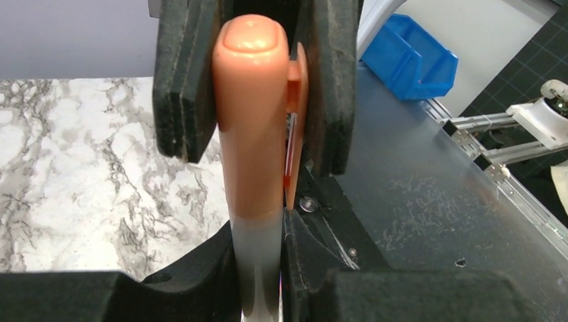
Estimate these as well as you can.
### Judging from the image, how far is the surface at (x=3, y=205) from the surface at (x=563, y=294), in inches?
It comes to 33.2 inches.

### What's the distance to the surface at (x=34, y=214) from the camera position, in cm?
Roughly 38.3 centimetres from the viewpoint.

